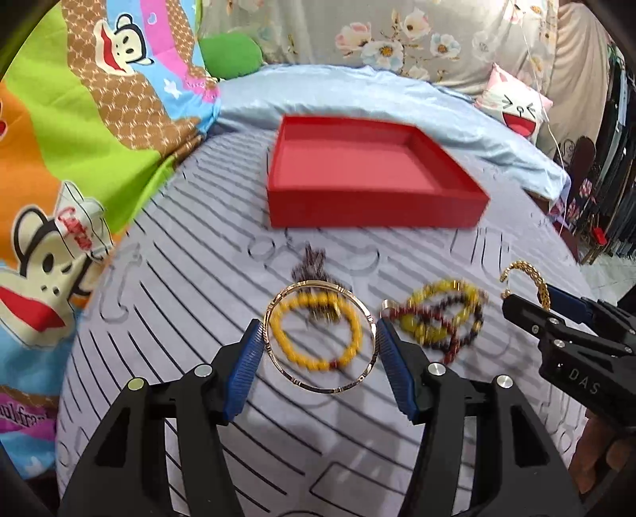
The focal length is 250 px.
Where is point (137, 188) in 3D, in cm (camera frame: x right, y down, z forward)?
(-27.3, -10.6, 28.4)

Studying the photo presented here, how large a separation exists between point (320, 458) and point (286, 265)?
156 mm

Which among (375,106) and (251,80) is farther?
(251,80)

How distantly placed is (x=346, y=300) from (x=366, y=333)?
29 millimetres

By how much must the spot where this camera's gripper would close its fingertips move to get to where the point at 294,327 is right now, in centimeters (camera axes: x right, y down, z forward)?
(-1.7, 1.6, 4.4)

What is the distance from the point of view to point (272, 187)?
20.6cm

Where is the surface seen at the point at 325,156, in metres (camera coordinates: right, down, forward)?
(0.012, -0.155, 0.350)

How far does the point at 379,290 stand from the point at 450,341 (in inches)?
2.89

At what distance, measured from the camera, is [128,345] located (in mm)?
146

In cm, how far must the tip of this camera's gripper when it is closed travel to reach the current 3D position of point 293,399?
6.0

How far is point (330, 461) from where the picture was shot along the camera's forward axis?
112 millimetres

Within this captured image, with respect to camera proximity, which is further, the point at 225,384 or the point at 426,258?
the point at 426,258

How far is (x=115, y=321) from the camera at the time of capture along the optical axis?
15.6cm

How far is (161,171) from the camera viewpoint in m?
0.322

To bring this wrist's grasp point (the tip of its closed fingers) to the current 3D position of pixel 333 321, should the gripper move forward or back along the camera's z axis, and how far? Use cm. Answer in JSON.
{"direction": "forward", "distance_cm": 4.9}

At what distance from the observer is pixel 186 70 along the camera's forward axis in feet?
1.485

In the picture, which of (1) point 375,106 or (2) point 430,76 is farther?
(2) point 430,76

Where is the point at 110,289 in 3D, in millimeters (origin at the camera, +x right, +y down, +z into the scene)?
(-206, 31, 176)

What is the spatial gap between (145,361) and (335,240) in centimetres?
20.1

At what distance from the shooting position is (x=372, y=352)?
0.536ft

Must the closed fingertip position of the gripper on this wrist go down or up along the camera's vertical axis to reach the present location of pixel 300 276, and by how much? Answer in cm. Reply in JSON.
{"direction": "up", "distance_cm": 2.0}

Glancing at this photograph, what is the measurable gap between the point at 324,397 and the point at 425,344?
0.086 m

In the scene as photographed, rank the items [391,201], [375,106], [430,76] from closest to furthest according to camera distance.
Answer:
[391,201]
[375,106]
[430,76]

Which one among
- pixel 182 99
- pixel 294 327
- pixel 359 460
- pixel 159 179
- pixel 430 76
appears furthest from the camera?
pixel 430 76

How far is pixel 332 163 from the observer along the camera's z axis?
13.19 inches

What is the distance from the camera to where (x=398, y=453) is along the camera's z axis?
11.3 cm

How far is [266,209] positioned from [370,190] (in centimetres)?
11.5
